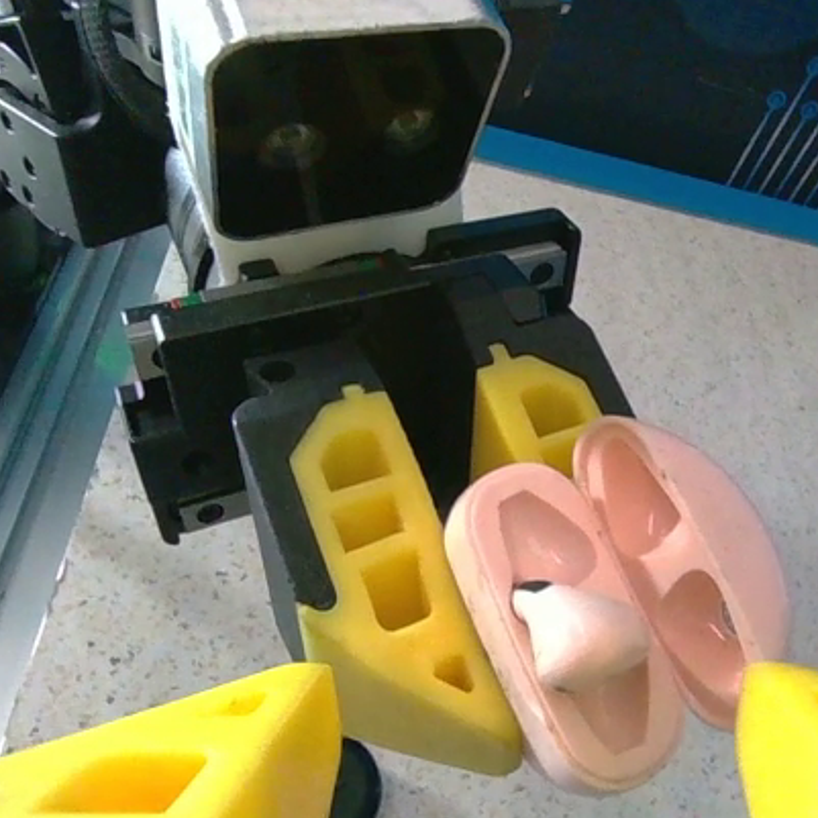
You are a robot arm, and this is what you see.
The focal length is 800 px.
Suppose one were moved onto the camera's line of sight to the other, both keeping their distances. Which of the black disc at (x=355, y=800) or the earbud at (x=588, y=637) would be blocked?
The black disc.
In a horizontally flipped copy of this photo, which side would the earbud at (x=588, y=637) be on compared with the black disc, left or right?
Left.
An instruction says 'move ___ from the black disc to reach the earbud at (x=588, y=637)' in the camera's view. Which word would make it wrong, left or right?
Left.
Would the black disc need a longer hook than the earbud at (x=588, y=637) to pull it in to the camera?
Yes.
